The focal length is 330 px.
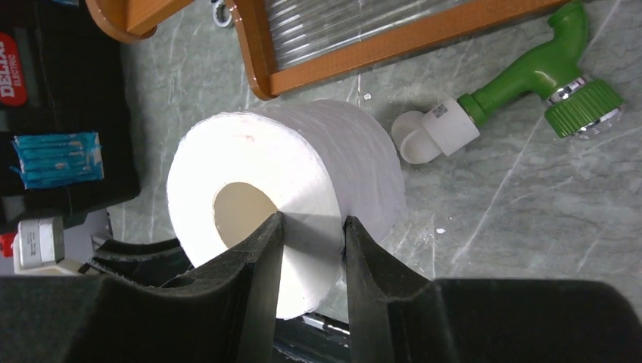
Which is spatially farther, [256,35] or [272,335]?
[256,35]

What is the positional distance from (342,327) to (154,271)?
0.706 ft

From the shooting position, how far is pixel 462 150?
0.917 ft

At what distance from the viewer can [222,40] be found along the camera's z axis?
1.263 ft

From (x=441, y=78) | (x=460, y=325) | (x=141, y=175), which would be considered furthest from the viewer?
(x=141, y=175)

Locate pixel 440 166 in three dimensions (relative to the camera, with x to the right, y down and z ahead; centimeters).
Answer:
(10.1, -1.2, 29.1)

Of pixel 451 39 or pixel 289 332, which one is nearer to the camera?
pixel 451 39

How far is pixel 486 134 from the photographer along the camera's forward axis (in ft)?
0.880

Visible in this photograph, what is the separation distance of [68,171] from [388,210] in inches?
17.17

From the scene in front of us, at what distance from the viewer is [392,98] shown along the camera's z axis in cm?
30.0

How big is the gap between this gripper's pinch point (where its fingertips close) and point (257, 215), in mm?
30

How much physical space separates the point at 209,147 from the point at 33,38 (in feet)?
1.317

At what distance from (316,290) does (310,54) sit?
0.256 metres

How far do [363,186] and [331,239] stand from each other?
32mm

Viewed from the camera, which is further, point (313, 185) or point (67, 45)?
point (67, 45)

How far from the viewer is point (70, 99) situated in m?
0.418

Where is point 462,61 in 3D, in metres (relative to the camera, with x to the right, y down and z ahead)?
(0.110, -0.096, 0.266)

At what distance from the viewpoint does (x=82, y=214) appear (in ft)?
1.481

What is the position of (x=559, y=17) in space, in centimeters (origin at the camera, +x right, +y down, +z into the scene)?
(15.4, -10.8, 21.6)

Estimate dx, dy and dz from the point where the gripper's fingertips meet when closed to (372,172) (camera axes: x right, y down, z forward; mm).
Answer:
(28, -22, 15)

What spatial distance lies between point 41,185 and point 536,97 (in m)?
0.536

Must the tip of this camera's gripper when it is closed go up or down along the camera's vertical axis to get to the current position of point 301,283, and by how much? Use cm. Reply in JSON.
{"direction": "down", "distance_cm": 2.8}

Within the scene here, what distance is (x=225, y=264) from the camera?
0.288 ft

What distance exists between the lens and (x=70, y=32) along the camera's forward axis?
1.342ft

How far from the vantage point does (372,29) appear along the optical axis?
29.5 cm

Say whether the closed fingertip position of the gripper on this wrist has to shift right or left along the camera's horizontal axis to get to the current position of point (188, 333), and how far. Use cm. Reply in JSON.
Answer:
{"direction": "left", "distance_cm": 1.7}

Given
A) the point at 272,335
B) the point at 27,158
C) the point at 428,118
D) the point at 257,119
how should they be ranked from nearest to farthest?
the point at 272,335, the point at 257,119, the point at 428,118, the point at 27,158
